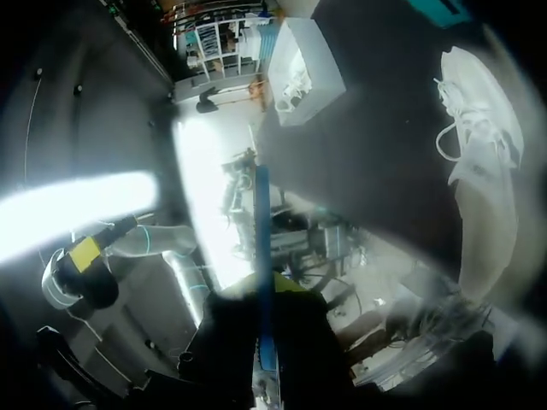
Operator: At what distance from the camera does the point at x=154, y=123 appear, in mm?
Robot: 3399
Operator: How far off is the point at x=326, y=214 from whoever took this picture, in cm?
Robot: 223
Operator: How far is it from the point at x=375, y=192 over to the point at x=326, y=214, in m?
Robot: 1.92
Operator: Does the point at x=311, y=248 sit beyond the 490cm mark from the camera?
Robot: no
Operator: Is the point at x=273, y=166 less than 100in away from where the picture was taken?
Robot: yes
